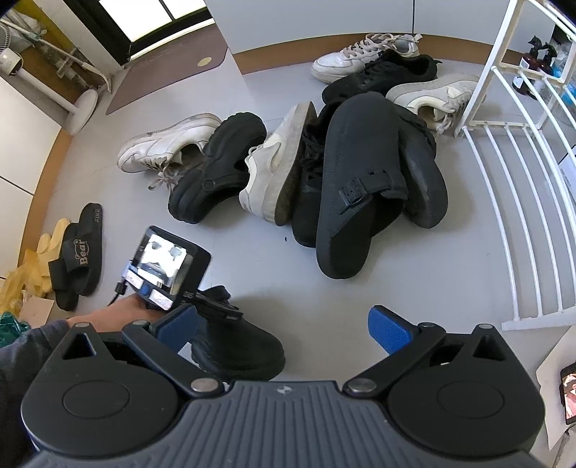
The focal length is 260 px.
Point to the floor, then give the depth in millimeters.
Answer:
(252,252), 516 millimeters

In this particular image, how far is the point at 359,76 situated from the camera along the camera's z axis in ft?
1.65

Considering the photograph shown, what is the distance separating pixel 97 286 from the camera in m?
0.60

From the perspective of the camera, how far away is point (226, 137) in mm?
484

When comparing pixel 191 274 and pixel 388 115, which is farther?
pixel 388 115

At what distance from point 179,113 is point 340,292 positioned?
0.69 m

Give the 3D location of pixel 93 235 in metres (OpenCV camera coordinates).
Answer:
(-0.548, -0.021, 0.615)

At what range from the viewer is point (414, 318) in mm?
411

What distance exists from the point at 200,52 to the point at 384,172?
3.046 feet

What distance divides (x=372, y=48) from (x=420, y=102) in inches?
7.80

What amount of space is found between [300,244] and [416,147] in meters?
0.27

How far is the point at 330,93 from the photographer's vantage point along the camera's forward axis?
1.747ft

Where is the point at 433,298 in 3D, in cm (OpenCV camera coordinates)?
(25.4, 9.6, 41.3)

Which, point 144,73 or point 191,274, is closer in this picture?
point 191,274

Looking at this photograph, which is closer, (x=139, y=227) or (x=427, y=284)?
(x=427, y=284)

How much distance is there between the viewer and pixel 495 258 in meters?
0.40

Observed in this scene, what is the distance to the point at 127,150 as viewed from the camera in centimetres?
55.9

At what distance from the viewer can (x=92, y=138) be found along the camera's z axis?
84.4 centimetres
